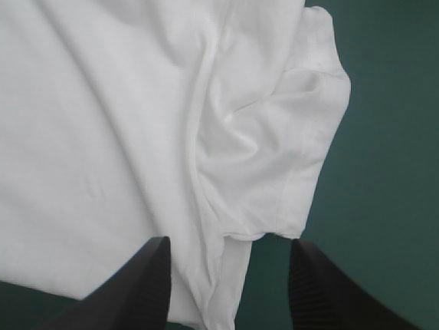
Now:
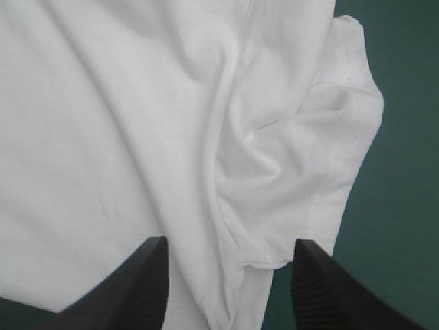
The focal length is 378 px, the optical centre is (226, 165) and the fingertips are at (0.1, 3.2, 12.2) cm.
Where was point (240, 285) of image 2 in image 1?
[220, 254]
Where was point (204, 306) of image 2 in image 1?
[187, 275]
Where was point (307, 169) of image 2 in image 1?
[282, 147]
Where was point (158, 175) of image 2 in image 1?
[142, 155]
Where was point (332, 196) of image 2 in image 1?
[305, 172]
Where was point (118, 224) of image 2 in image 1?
[103, 203]
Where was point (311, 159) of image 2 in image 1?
[285, 137]
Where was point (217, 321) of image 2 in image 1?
[199, 289]
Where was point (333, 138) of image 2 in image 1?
[305, 118]
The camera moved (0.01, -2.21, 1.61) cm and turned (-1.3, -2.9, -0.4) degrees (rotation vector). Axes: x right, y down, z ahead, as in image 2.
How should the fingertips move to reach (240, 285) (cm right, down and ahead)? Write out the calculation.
Match in image 1: (220, 254)
Lens distortion: small
Without the rotation = (220, 254) rotated by (1.3, 2.9, 0.4) degrees = (239, 245)
Shift in y = 245 - 285 = -40 px
Pixels from centre = 245 - 165 = 80 px
Depth = (focal length · move down - pixels from centre · move ahead) / shift = (378 · (-2.21) - 80 · 1.61) / (-40) = (-835.38 - 128.8) / (-40) = -964.18 / (-40) = 24.1 cm
Right of the camera = (x - centre x) · depth / focal length = (240 - 226) · 24.1 / 378 = 0.9 cm
Down from the camera = (y - centre y) · depth / focal length = (285 - 165) · 24.1 / 378 = 7.7 cm
Offset = (right, down, depth) - fingertips = (0.9, 7.7, 24.1) - (0.1, 3.2, 12.2) = (0.8, 4.5, 11.9) cm
Would the fingertips close on that exact spot? no
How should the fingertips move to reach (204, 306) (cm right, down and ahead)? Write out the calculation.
Match in image 1: (187, 275)
Lens distortion: small
Without the rotation = (187, 275) rotated by (1.3, 2.9, 0.4) degrees = (206, 265)
Shift in y = 265 - 306 = -41 px
Pixels from centre = 265 - 165 = 100 px
Depth = (focal length · move down - pixels from centre · move ahead) / shift = (378 · (-2.21) - 100 · 1.61) / (-41) = (-835.38 - 161) / (-41) = -996.38 / (-41) = 24.3 cm
Right of the camera = (x - centre x) · depth / focal length = (204 - 226) · 24.3 / 378 = -1.4 cm
Down from the camera = (y - centre y) · depth / focal length = (306 - 165) · 24.3 / 378 = 9.1 cm
Offset = (right, down, depth) - fingertips = (-1.4, 9.1, 24.3) - (0.1, 3.2, 12.2) = (-1.5, 5.9, 12.1) cm
Would the fingertips close on that exact spot? no
